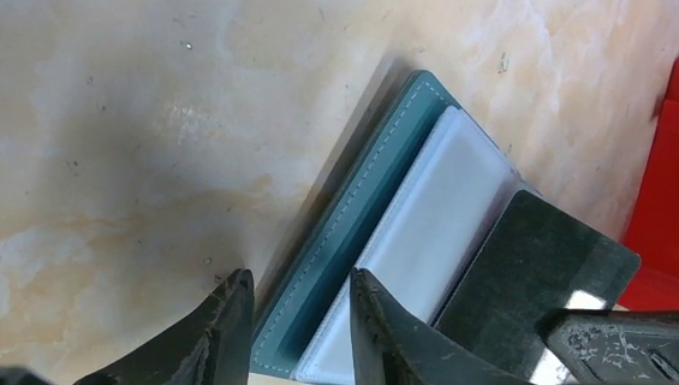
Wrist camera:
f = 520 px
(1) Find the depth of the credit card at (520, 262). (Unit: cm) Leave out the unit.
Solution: 20.0
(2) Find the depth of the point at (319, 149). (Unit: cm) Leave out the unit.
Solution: 15.2
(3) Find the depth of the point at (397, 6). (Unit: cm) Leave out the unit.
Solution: 15.2
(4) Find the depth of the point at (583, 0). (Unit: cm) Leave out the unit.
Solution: 20.7
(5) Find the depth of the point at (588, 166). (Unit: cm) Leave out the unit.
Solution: 25.4
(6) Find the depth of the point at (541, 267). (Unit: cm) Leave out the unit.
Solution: 19.9
